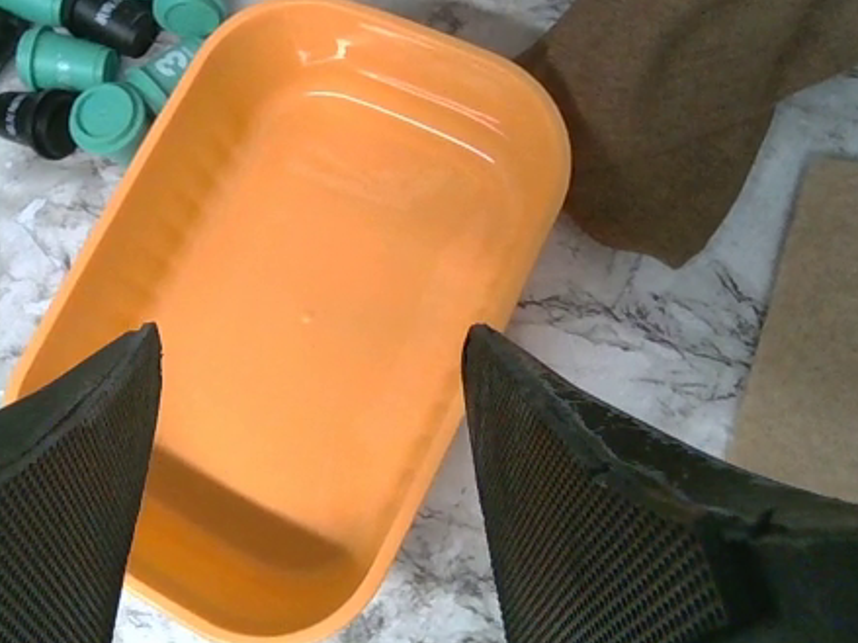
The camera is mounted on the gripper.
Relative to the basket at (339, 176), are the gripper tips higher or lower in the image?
Lower.
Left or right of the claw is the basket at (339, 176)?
Right.
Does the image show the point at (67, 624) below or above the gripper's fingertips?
Below.
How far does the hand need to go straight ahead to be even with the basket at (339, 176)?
~184 millimeters.
